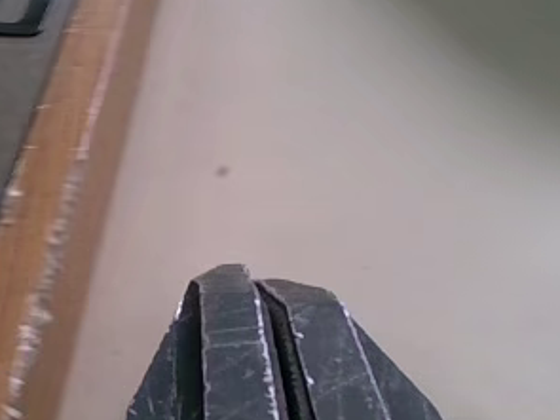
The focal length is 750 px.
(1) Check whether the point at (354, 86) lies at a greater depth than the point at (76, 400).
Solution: yes
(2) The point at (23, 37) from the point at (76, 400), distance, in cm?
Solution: about 7.1 cm
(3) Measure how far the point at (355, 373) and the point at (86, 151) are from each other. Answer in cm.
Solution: about 6.5 cm
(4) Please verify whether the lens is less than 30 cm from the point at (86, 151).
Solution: yes
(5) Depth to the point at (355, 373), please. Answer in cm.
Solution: about 7.3 cm
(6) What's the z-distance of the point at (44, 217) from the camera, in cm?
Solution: about 10.7 cm
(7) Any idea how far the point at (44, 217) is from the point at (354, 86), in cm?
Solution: about 8.3 cm
